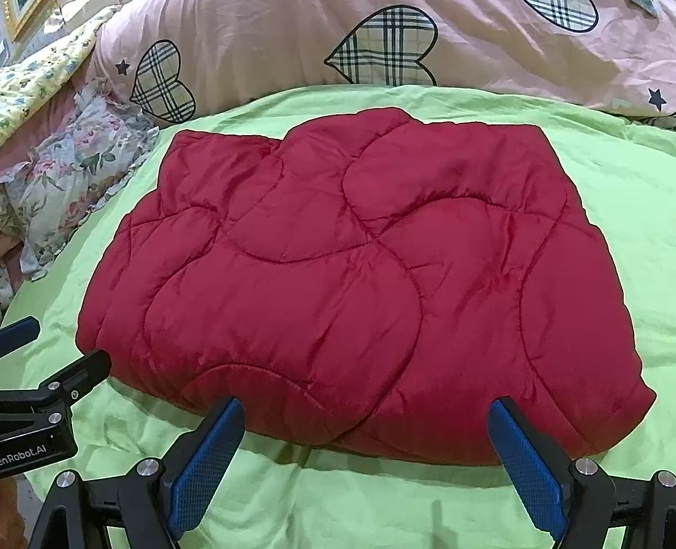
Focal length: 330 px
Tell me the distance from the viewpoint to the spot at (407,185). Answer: 0.241 m.
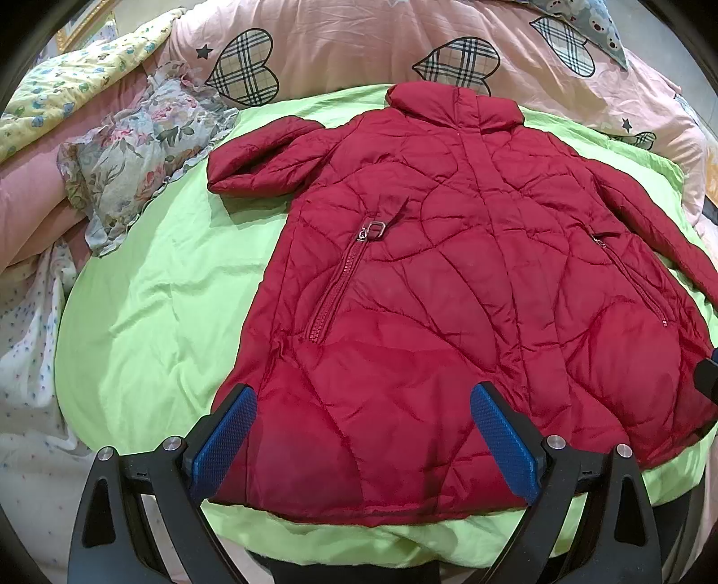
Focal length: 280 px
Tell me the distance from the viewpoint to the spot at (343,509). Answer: 0.142 m.
